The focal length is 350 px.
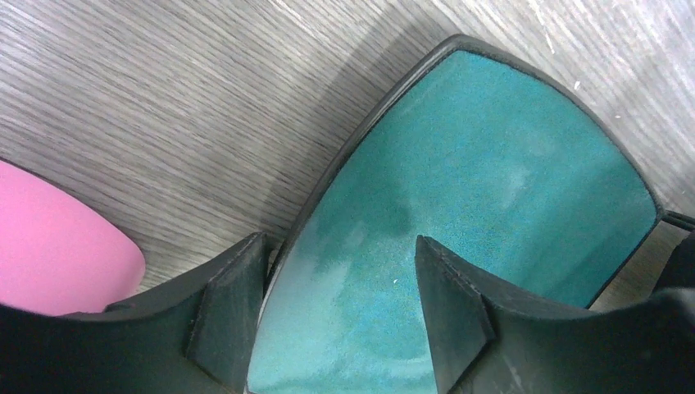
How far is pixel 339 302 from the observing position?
16.1 cm

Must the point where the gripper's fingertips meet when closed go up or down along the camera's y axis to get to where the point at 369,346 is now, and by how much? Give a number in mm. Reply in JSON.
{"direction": "down", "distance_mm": 56}

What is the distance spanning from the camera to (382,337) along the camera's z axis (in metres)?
0.177

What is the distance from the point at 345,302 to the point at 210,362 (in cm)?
8.3

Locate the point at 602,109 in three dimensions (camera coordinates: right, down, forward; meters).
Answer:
(0.129, -0.045, 0.177)

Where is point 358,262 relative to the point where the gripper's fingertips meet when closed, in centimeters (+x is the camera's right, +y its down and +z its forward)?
(0.8, 1.0, 0.6)

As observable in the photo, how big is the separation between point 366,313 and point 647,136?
18.2cm

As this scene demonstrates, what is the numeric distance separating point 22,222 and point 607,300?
325 mm

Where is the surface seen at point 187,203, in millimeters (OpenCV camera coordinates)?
(-62, 2, 136)

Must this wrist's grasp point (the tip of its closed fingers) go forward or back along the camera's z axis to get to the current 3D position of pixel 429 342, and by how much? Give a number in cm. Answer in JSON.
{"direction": "back", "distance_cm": 2.5}

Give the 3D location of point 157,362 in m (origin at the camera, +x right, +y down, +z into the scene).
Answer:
(-0.034, 0.029, 0.063)

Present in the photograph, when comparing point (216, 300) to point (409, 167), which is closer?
point (216, 300)

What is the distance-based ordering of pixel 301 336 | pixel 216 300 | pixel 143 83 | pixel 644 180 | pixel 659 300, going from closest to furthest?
pixel 659 300, pixel 216 300, pixel 143 83, pixel 301 336, pixel 644 180

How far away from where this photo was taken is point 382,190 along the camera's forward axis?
0.144 metres

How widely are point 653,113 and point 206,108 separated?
225 millimetres

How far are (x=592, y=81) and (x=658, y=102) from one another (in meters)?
0.051

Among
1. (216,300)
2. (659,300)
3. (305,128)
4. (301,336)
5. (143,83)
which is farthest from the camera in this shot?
(301,336)

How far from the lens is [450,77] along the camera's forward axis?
0.435ft

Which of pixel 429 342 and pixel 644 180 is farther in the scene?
pixel 644 180

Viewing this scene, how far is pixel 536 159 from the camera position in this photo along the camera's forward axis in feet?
0.517

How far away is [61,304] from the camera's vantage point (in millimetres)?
130

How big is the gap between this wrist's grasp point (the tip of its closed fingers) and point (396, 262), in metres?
0.030

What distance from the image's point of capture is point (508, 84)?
0.455ft

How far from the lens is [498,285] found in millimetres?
89

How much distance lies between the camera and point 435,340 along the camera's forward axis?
4.60 inches

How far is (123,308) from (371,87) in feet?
0.359
